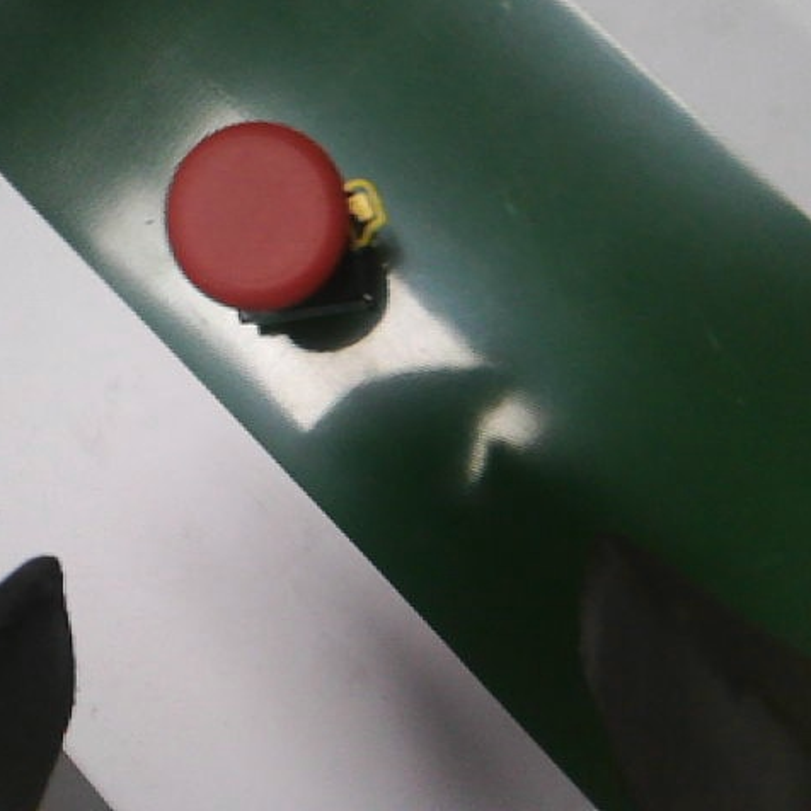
Prompt: Report the horizontal and vertical correction that brings the gripper in line with the red button.
(1) left 1.3 centimeters, down 5.0 centimeters
(2) left 1.3 centimeters, up 5.0 centimeters
Response: (2) left 1.3 centimeters, up 5.0 centimeters

Prompt: Going 9.1 centimeters along the direction the fingers point: short of the red button still?
(1) Yes
(2) No
Response: (2) No

